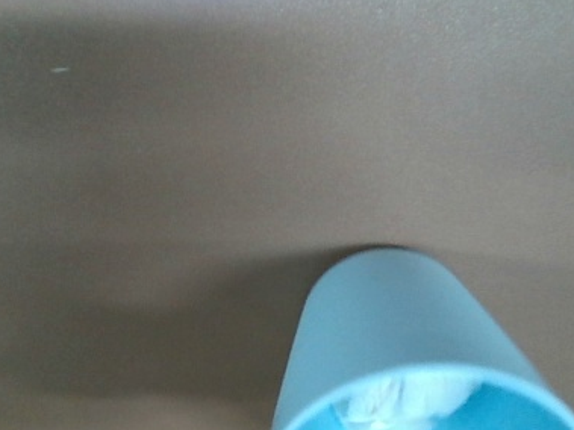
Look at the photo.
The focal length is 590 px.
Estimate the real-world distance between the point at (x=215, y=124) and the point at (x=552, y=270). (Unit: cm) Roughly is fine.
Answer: Best guess: 12 cm.
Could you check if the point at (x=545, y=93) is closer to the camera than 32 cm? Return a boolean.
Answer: True
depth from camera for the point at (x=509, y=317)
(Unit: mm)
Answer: Around 204 mm.
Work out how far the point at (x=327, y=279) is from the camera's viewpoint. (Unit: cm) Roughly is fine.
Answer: Estimated at 19 cm.
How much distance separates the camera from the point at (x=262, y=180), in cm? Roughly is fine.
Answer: 18 cm.
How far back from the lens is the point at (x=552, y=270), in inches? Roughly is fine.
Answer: Roughly 8 in.
